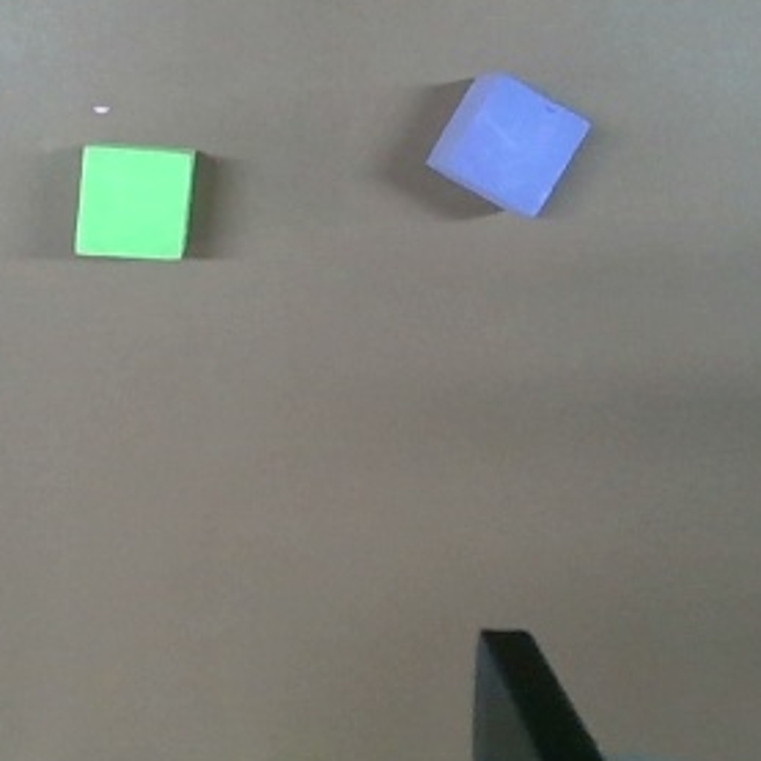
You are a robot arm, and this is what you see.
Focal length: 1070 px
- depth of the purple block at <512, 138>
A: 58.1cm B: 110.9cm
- A
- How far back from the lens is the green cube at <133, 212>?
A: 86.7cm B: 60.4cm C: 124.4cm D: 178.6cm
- B
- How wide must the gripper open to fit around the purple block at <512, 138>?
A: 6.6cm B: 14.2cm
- A
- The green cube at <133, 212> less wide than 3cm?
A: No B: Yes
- A
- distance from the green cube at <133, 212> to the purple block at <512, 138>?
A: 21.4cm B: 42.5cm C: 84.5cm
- A
